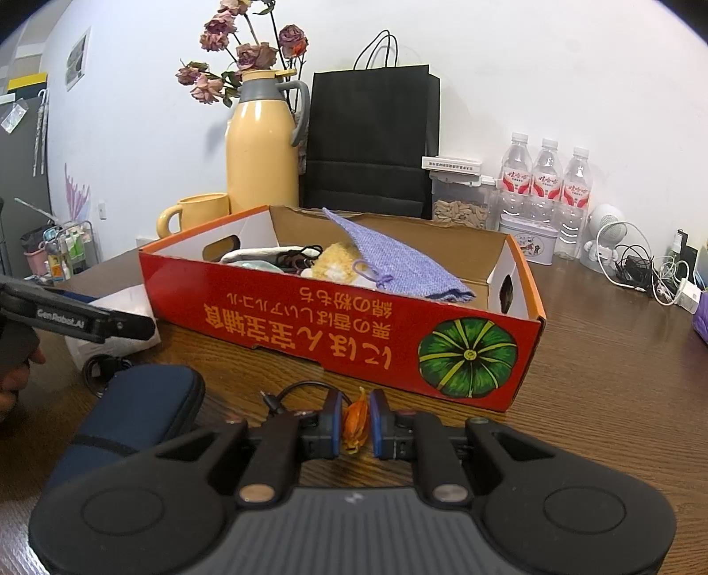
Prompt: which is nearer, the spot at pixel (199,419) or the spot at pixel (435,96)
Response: the spot at pixel (199,419)

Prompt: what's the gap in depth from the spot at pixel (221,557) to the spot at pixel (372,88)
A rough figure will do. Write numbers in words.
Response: forty-seven centimetres

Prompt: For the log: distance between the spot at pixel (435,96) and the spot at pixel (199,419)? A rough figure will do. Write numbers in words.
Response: sixty-three centimetres

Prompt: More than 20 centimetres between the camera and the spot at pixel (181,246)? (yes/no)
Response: yes

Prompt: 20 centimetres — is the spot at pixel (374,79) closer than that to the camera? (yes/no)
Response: no

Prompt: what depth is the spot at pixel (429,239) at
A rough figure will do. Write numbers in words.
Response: thirty-eight centimetres

